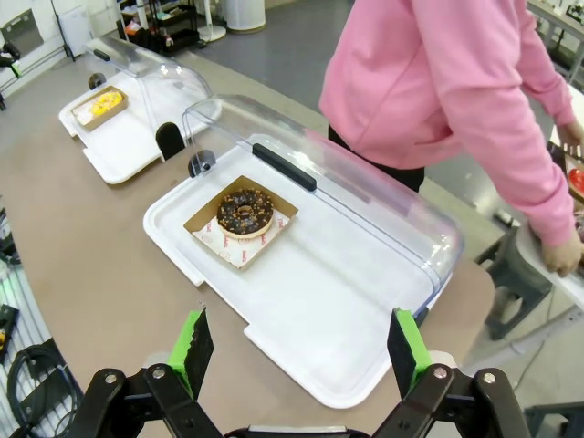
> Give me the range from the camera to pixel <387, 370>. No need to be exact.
16 in
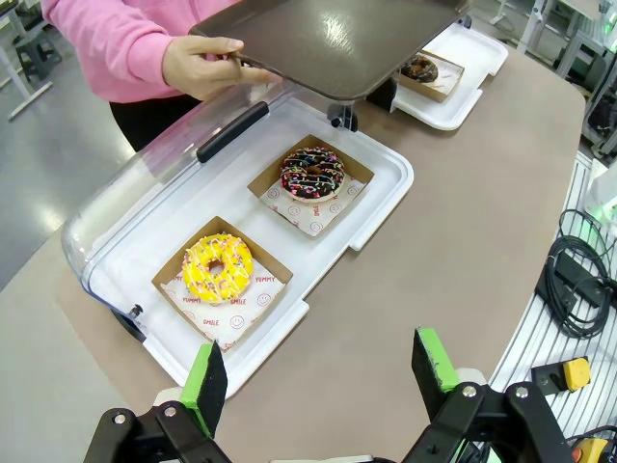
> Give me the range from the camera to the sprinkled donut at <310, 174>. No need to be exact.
20 in
